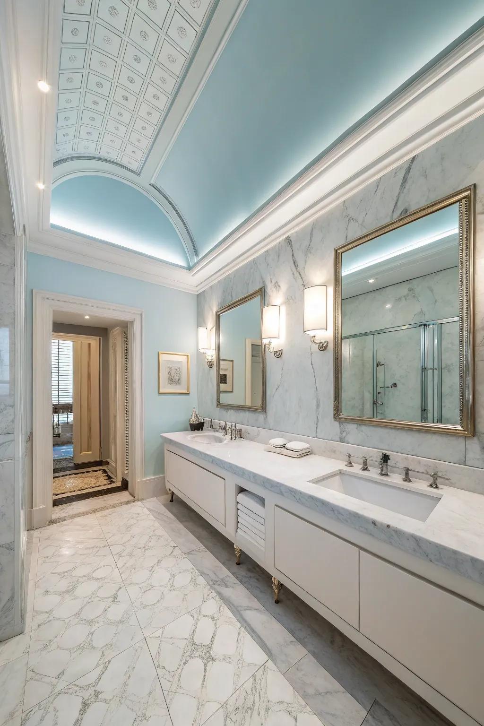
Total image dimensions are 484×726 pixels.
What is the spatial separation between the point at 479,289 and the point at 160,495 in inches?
137

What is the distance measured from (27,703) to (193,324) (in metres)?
3.22

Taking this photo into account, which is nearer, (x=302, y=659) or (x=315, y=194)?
(x=302, y=659)

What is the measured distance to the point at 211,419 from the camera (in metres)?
3.39

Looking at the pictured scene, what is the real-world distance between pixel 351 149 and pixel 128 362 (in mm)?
2896

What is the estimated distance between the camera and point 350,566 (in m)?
1.22

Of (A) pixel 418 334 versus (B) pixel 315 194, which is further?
(B) pixel 315 194

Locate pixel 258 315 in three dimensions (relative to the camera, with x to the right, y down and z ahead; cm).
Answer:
(16, -45, 272)

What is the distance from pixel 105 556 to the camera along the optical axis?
217cm

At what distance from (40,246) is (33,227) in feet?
0.72

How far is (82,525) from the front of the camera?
2654 mm

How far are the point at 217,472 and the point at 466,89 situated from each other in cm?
261

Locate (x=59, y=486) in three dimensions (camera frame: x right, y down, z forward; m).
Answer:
(-2.36, 1.59, 3.68)

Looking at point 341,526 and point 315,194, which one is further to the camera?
point 315,194

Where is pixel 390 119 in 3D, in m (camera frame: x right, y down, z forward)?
(0.77, -1.27, 1.48)

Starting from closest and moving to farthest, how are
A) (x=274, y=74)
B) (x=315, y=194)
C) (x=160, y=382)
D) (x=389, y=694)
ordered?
(x=389, y=694)
(x=274, y=74)
(x=315, y=194)
(x=160, y=382)

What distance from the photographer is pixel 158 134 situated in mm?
2129

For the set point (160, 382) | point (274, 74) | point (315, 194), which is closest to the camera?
point (274, 74)

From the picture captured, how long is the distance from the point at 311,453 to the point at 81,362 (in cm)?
445

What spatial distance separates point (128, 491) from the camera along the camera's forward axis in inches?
136

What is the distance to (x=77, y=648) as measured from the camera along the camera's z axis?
1.41 metres

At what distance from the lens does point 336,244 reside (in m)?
2.02

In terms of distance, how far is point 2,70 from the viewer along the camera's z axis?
3.68ft
